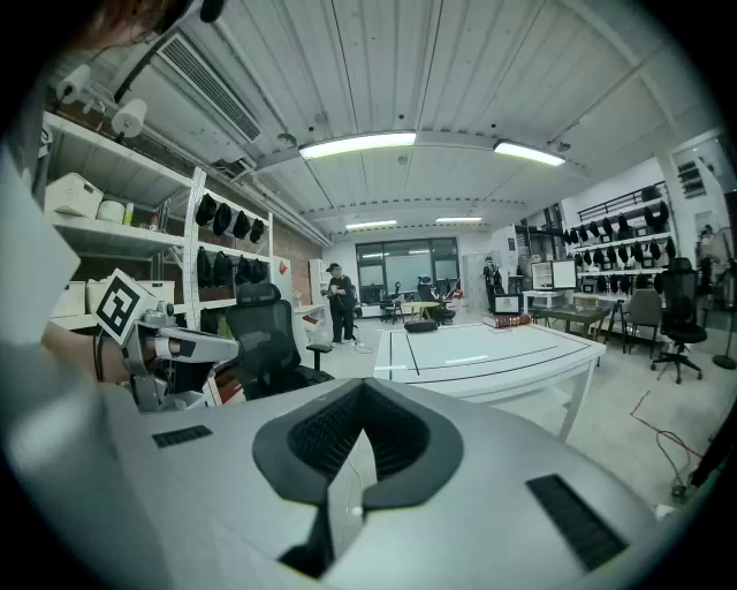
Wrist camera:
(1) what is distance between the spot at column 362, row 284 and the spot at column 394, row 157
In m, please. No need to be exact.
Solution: ~3.0 meters
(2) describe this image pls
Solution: A fisheye view over a grey gripper shows a workshop with a white table, office chairs, shelves, rows of hanging black items and a person standing in the back.
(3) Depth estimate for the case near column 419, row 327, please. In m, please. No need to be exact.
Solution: ~0.9 meters
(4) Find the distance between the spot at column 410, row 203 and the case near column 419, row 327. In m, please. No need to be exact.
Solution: ~3.6 meters
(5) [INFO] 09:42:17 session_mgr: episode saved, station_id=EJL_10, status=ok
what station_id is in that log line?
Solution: The station_id is EJL_10.
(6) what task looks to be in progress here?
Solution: Unclear, maybe testing or setting up hand-held grippers.
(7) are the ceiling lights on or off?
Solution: The ceiling lights are on.
